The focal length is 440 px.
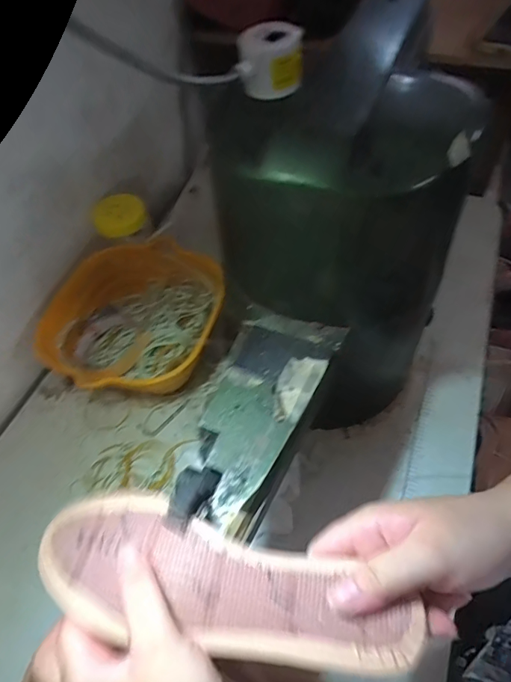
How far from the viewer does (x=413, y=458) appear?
18.99 inches

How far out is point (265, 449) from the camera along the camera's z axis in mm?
310

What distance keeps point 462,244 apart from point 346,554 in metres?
0.47

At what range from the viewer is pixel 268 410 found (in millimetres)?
324

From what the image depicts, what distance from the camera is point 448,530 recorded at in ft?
0.81

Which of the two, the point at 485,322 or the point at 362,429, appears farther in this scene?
the point at 485,322

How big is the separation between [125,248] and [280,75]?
35.5cm

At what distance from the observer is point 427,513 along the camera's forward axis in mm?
257

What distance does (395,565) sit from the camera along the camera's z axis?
0.790ft

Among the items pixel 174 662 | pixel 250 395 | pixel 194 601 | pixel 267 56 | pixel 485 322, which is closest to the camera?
pixel 174 662

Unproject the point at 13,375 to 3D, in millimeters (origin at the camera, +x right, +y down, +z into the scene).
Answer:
(-295, 41, 537)

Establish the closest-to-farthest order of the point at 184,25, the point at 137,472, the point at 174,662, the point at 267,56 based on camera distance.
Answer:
the point at 174,662, the point at 267,56, the point at 137,472, the point at 184,25

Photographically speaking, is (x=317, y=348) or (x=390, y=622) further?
(x=317, y=348)

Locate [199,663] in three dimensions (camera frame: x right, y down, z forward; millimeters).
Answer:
(-29, 164, 224)

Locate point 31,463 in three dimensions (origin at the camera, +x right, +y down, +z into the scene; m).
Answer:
(-0.258, 0.140, 0.505)

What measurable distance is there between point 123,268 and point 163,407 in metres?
0.20

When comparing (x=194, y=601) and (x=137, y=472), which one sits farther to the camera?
(x=137, y=472)

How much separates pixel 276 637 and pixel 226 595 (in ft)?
0.11

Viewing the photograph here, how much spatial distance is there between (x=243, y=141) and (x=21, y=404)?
17.38 inches

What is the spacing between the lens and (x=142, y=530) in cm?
28.0

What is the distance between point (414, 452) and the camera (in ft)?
1.59

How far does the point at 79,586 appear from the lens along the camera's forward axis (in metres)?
0.27

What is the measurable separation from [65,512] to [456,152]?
1.137ft
